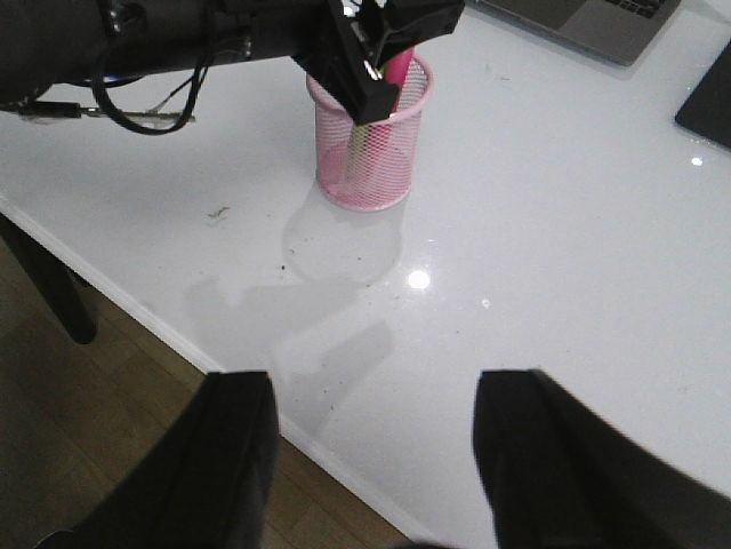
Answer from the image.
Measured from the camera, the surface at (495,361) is 0.39 m away.
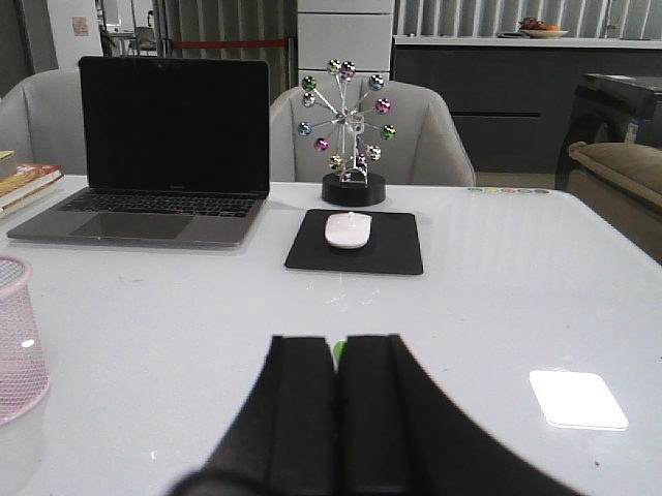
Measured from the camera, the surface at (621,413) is 0.38 m away.
